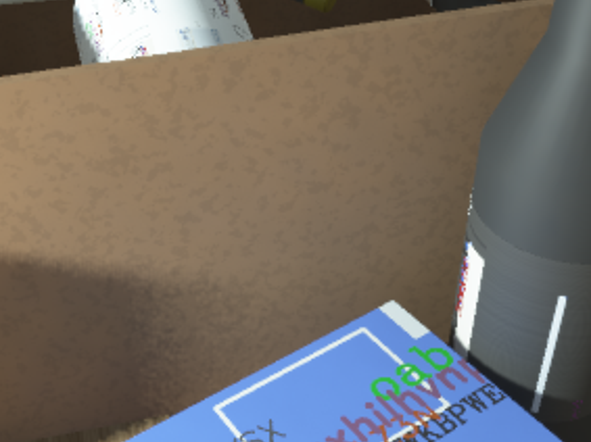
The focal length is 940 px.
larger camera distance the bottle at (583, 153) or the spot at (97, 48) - The spot at (97, 48).
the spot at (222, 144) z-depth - 32 centimetres.
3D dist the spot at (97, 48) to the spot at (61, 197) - 9 centimetres.
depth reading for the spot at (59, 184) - 31 centimetres.
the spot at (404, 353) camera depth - 35 centimetres.
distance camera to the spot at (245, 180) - 33 centimetres.
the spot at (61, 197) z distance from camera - 32 centimetres.
